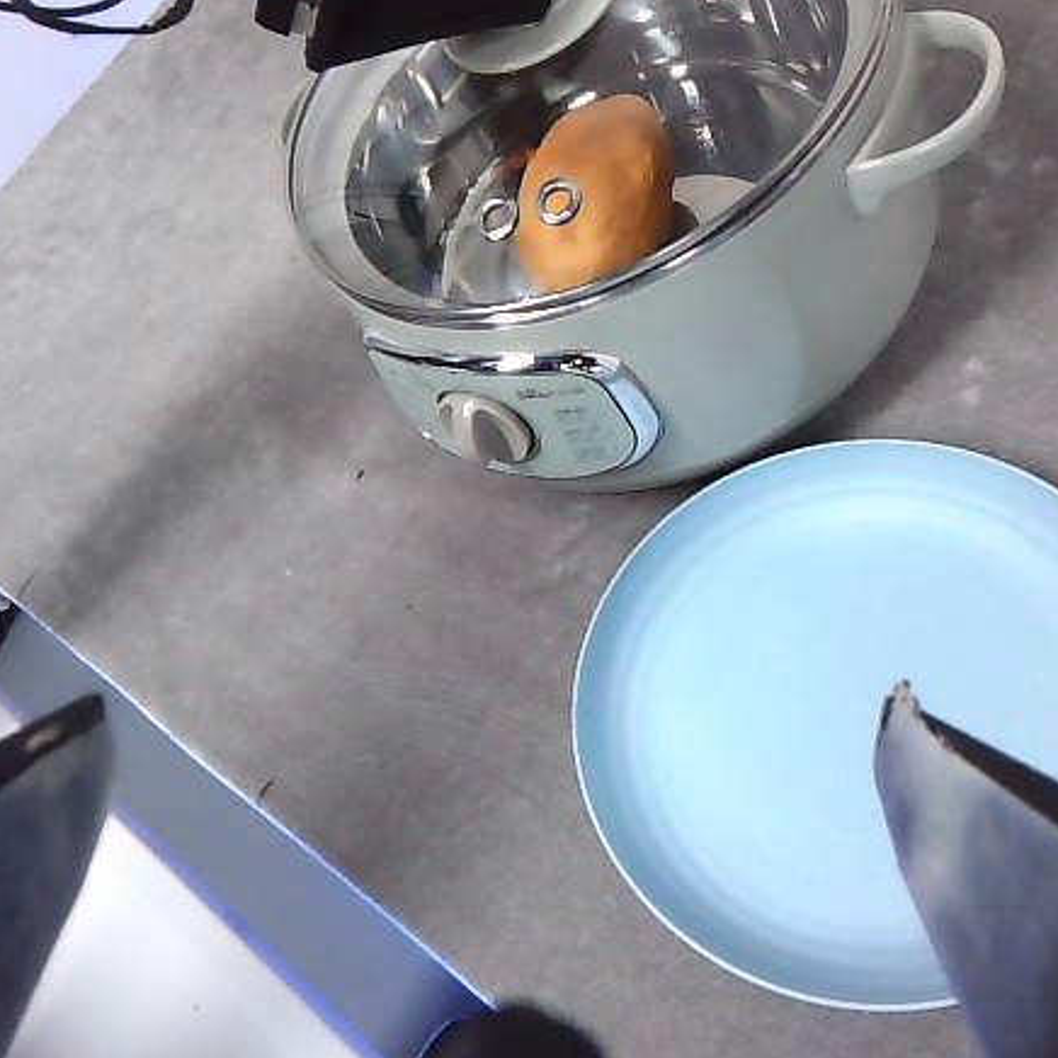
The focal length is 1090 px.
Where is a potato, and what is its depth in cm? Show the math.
Position in the image: (595, 185)
Edges: (520, 206), (673, 175)
Span in the image = sqrt((673 - 520)^2 + (206 - 175)^2) = 156 px
True span ≈ 6.4 cm
Depth = focal length * true span / span in the image = 1090 * 6.4 / 156 = 44.7 cm
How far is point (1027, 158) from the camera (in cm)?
47.5
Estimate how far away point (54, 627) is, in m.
0.582
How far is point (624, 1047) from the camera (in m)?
0.372
